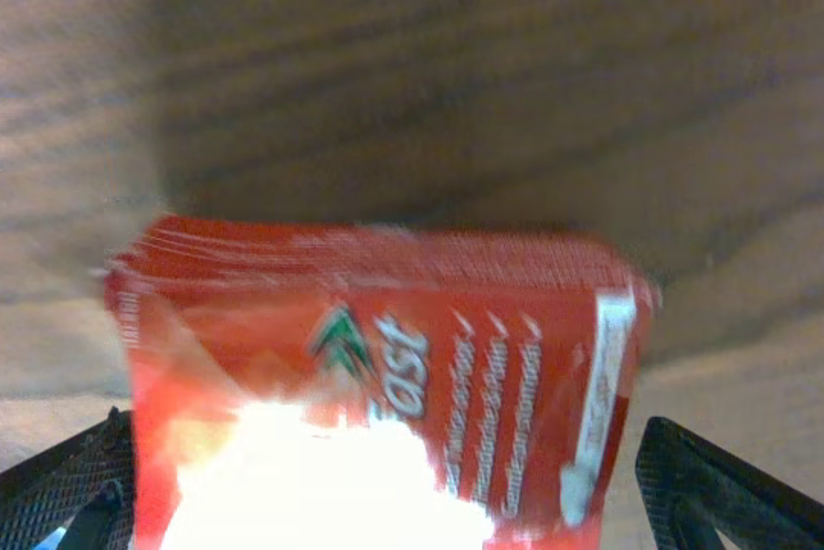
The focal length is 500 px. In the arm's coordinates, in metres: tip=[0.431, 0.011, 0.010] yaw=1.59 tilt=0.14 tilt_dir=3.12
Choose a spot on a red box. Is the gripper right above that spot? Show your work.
Red box: pixel (383, 352)
Spot straight below the gripper: (391, 454)
Offset right in the image ≈ -0.001 m
Offset up in the image ≈ 0.027 m
Image right, in the arm's axes = (cos(yaw), sin(yaw)) = (cos(1.59), sin(1.59)) = (-0.019, 1.000)
Image up, in the arm's axes = (-sin(yaw), cos(yaw)) = (-1.000, -0.019)
Move = offset right · image right + offset up · image up = -0.001 · (-0.019, 1.000) + 0.027 · (-1.000, -0.019) = (-0.027, -0.002) m
Target = tip + move = (0.431, 0.011) + (-0.027, -0.002) = (0.404, 0.009) m
Length of the move = √((-0.027)² + (-0.002)²) = 0.027 m
Lined up (within 0.02 m)? 0.027 ≥ 0.02, so no
